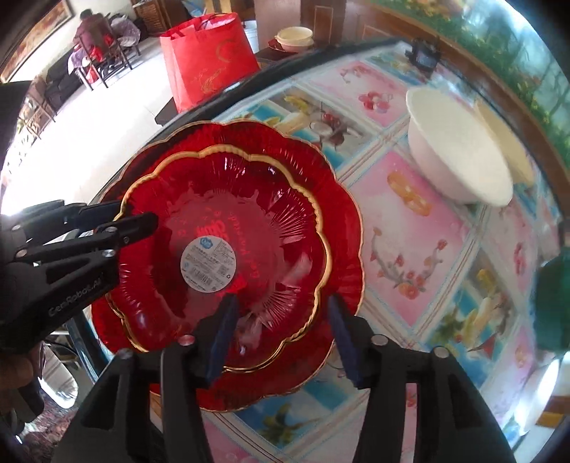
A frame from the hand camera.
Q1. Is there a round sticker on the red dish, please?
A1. Yes, there is.

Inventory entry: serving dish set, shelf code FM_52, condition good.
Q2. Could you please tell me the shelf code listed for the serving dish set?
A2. The shelf code listed is FM_52.

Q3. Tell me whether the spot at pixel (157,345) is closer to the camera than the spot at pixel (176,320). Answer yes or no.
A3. yes

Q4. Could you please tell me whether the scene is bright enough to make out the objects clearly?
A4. Yes, the scene is well lit and the main objects are easy to make out.

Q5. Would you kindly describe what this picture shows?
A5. A black gripper is positioned over scalloped red dishes with a gold rim on a patterned tablecloth, with pale bowls and a red bag nearby.

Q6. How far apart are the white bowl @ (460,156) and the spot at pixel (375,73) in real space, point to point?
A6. 0.174 metres

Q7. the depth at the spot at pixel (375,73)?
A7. 0.233 metres

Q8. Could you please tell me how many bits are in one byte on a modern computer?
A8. Eight bits

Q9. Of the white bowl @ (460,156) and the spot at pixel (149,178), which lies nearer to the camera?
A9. the spot at pixel (149,178)

